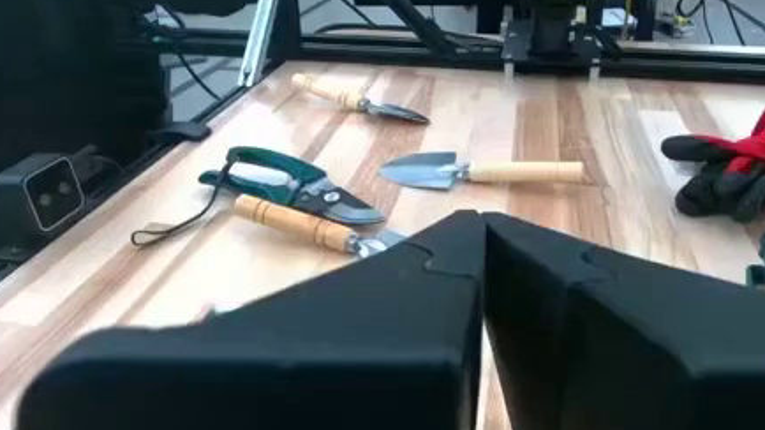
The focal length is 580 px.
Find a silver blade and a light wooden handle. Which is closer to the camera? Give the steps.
Silver blade: pixel (420, 170), depth ≈ 50.2 cm
Light wooden handle: pixel (288, 221), depth ≈ 40.4 cm
Comparison: 40.4 < 50.2
Answer: light wooden handle
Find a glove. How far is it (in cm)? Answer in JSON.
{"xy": [734, 187], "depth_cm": 41.1}
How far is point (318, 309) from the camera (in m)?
0.050
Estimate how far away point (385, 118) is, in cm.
60.9
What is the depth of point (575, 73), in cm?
73.1
